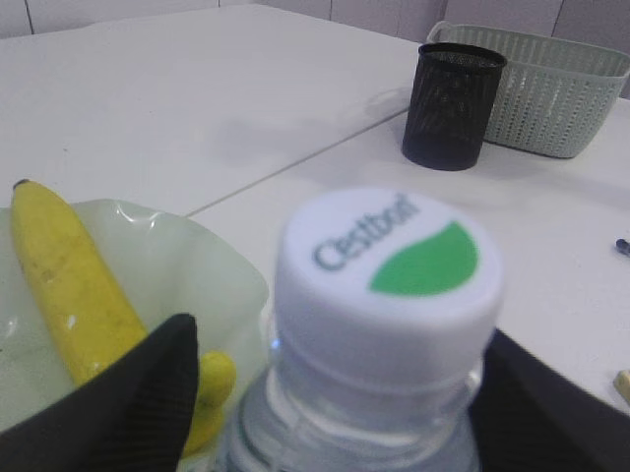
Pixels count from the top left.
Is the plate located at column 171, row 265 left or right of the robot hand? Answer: Left, that's it.
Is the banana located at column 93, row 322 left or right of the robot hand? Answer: Left, that's it.
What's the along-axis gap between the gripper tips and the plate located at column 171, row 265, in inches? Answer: About 6.3 in, forward only.
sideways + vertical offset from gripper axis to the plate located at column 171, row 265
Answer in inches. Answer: Move the gripper 3.5 in left and 2.3 in down.
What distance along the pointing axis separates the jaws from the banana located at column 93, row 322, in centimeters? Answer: About 10.4 cm along the axis.
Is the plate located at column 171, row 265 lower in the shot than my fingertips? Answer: No.
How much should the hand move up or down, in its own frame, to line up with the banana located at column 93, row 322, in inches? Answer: You'd move 2.4 in down.
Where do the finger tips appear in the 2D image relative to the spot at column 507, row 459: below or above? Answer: The finger tips appear above the spot at column 507, row 459 in the 2D image.
